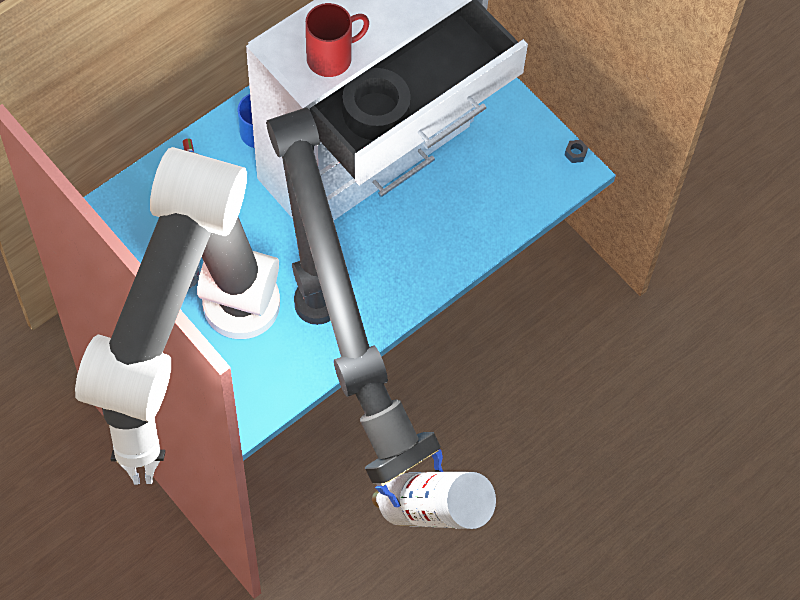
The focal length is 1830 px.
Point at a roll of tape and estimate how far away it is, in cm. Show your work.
Pixel: (375, 85)
Opposite edges: (345, 121), (404, 82)
Span in the image = √((404 - 345)² + (121 - 82)²) = 71 px
Physical span ≈ 12.3 cm
Distance = focal length × physical span / span in the image = 1830 × 12.3 / 71 = 317.0 cm
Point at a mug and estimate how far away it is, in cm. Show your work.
Pixel: (331, 38)
Opposite edges: (318, 74), (342, 7)
Span in the image = √((342 - 318)² + (74 - 7)²) = 71 px
Physical span ≈ 12.2 cm
Distance = focal length × physical span / span in the image = 1830 × 12.2 / 71 = 314.5 cm
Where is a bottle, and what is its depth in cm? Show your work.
Pixel: (439, 500)
Opposite edges: (434, 472), (434, 526)
Span in the image = 526 - 472 = 54 px
Physical span ≈ 8.5 cm
Distance = focal length × physical span / span in the image = 1830 × 8.5 / 54 = 288.1 cm
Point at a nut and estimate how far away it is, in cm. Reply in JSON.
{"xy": [573, 156], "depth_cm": 349.6}
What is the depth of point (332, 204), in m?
3.37
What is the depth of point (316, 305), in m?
3.31
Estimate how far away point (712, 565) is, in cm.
400.5
